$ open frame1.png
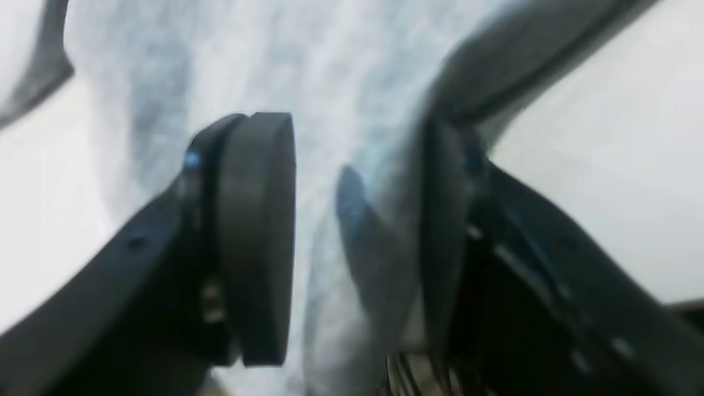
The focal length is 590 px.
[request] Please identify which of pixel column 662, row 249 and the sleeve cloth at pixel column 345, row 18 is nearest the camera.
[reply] pixel column 662, row 249
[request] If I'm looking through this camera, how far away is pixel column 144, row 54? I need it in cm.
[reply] 19.5 cm
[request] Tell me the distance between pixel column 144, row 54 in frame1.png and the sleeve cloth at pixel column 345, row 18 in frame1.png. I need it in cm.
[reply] 7.5 cm
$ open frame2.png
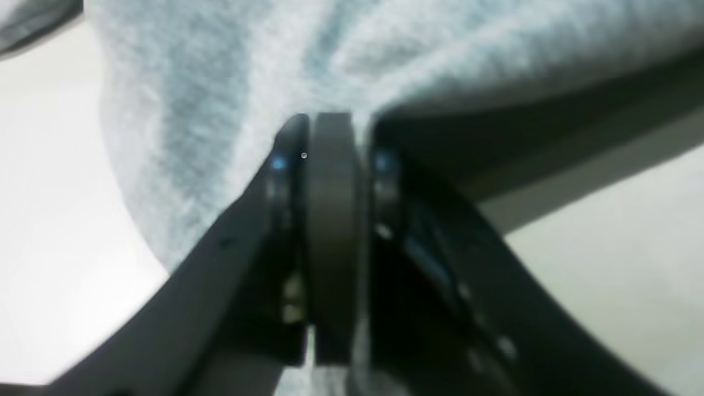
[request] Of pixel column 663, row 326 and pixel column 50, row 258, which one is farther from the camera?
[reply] pixel column 50, row 258
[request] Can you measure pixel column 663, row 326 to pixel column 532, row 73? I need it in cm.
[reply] 5.6 cm
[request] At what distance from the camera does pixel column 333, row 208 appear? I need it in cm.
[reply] 9.0 cm
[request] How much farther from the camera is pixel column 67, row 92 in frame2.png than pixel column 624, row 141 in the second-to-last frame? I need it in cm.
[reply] 11.1 cm
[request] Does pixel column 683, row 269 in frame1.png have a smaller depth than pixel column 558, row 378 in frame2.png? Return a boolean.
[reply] false
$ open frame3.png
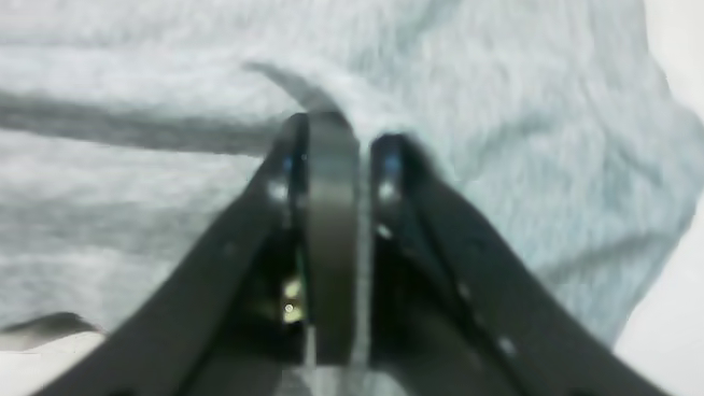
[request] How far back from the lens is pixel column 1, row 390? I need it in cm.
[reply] 18.1 cm
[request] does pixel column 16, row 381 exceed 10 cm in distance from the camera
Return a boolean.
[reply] true
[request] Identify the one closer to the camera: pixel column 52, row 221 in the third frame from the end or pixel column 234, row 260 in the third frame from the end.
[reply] pixel column 234, row 260 in the third frame from the end
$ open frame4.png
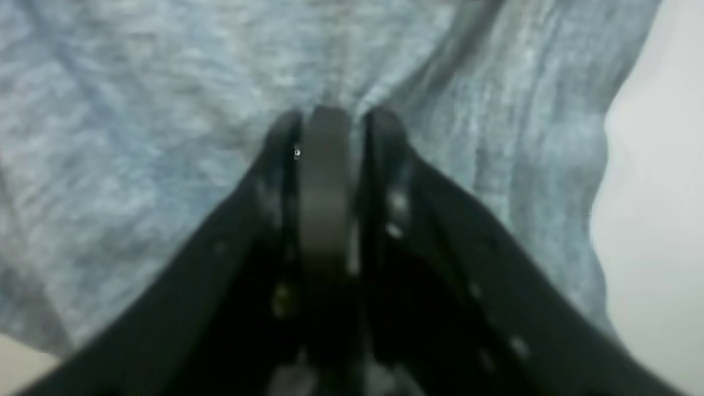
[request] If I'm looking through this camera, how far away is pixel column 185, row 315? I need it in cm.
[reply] 7.0 cm
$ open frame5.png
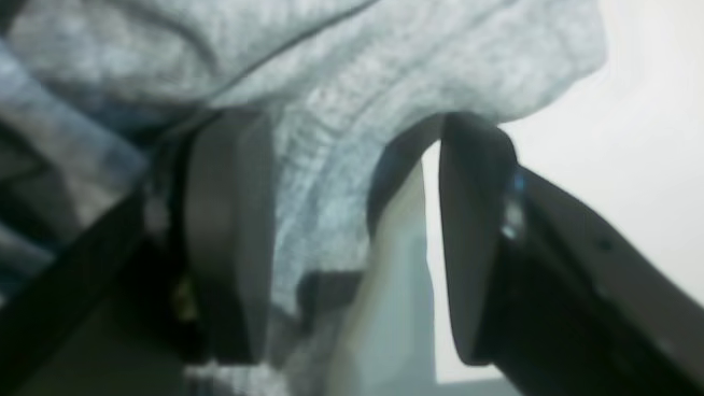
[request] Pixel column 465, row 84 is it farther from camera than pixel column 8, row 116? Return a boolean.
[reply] true
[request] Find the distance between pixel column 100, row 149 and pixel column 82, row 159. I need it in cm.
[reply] 0.3 cm
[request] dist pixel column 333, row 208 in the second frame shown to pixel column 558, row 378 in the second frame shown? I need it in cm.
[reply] 4.2 cm
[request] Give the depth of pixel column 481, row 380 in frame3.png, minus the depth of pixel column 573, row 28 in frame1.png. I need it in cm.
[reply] -5.7 cm
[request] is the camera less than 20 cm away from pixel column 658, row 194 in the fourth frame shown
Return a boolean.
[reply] true
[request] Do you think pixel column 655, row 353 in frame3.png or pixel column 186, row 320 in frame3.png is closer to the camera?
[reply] pixel column 186, row 320 in frame3.png
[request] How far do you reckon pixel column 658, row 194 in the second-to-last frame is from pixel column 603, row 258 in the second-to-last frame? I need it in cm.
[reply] 1.8 cm
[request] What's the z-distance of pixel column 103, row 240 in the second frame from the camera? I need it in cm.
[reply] 20.4 cm
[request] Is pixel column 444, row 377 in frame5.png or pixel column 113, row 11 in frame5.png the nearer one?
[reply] pixel column 113, row 11 in frame5.png
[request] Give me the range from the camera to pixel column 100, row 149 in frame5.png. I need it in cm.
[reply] 10.3 cm
